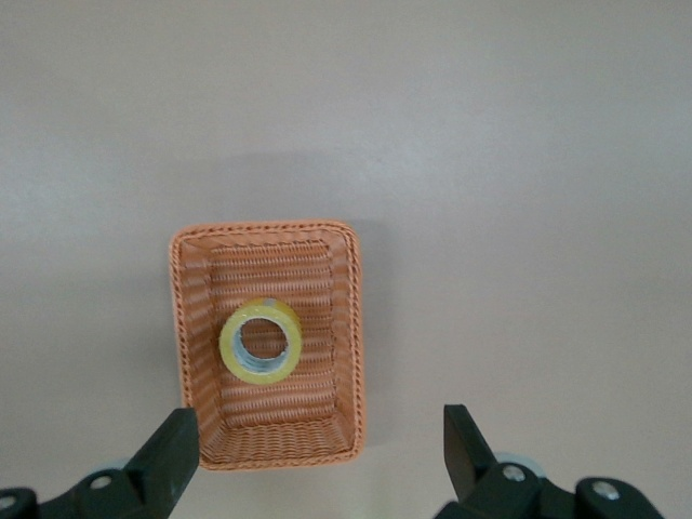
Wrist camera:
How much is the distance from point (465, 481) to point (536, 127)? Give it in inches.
22.7in
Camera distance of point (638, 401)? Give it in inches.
25.6in
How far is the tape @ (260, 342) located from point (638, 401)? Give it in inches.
23.4in
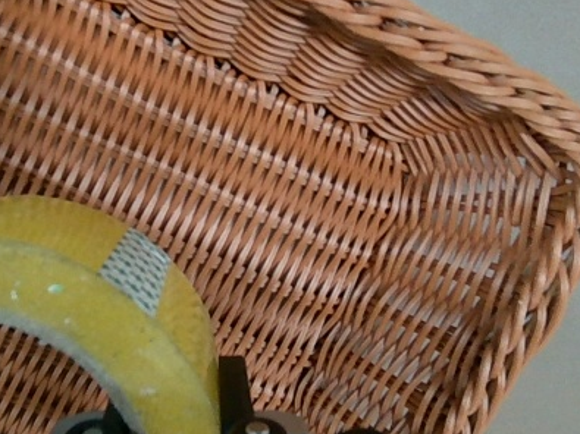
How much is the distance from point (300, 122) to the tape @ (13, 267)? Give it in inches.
5.4in
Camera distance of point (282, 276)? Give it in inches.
9.1in
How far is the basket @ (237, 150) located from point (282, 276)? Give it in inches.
2.1in
